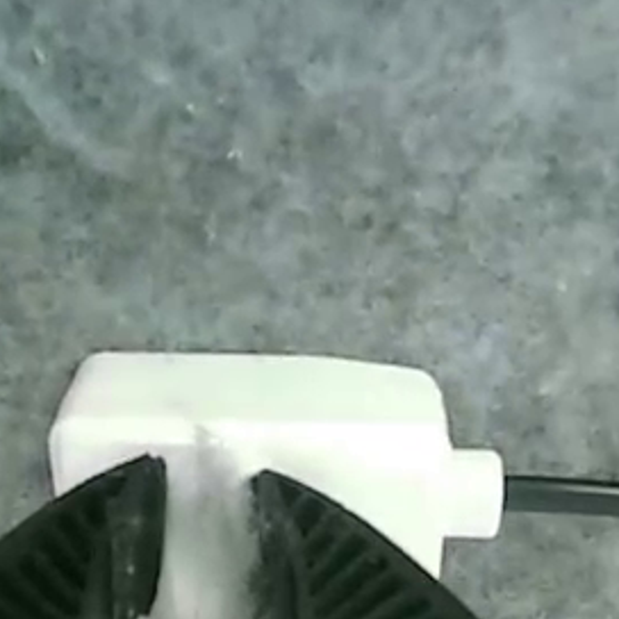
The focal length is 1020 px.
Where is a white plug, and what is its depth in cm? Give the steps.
Position in the image: (356, 431)
Opposite edges: (67, 396), (501, 488)
Size in pixels = √((501 - 67)² + (488 - 396)²) = 444 px
Actual size ≈ 5.5 cm
Distance = focal length × actual size / size in pixels = 1020 × 5.5 / 444 = 12.6 cm
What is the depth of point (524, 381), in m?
0.121
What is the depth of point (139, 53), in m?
0.106
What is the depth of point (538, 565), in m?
0.135
